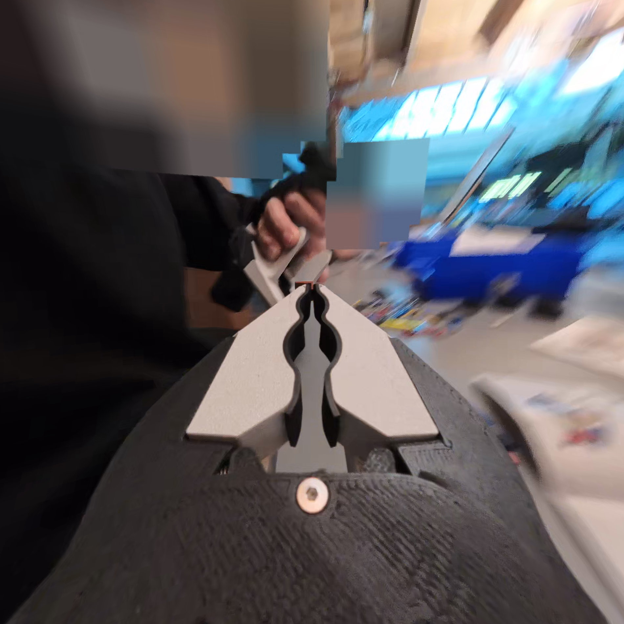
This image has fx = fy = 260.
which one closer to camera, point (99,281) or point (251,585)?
Point (251,585)
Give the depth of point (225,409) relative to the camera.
About 7.0 cm
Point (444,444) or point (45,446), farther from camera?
Point (45,446)
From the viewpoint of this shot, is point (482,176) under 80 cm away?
No
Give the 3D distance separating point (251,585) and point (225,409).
About 3.6 cm
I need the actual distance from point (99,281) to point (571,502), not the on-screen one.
About 38.1 cm
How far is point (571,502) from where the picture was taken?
About 16.1 cm
